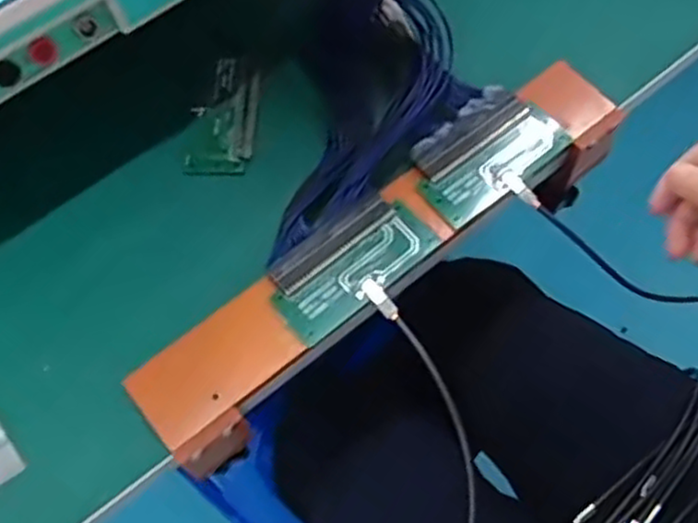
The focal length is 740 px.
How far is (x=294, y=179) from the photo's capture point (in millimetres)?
460

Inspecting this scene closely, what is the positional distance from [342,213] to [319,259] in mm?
32

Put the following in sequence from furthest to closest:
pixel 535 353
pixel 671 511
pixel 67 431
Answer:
pixel 535 353
pixel 671 511
pixel 67 431

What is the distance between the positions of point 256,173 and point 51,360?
0.532ft

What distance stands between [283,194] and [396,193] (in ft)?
0.233

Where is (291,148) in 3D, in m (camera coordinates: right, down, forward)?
(-0.036, -0.071, 0.467)

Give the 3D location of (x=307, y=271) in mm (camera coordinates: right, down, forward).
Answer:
(-24, 5, 422)

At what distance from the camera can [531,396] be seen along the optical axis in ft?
1.957

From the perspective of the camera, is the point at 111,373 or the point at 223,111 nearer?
the point at 111,373

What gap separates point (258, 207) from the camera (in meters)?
0.455

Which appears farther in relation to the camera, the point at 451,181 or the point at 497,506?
the point at 497,506

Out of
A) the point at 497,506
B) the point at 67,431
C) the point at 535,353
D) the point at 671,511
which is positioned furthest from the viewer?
the point at 535,353

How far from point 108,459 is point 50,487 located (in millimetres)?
32

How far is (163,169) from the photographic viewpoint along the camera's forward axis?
467mm

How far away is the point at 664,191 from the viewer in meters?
0.416

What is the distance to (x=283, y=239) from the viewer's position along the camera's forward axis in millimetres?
426

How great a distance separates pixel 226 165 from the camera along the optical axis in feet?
1.529

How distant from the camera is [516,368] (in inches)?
23.64

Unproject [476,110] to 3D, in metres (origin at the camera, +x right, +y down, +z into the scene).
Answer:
(0.079, -0.094, 0.459)

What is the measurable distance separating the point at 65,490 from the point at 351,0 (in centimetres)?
31.4

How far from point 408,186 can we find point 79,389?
0.223m

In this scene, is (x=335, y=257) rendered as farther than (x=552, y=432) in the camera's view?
No

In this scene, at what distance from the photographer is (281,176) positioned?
46.2 cm
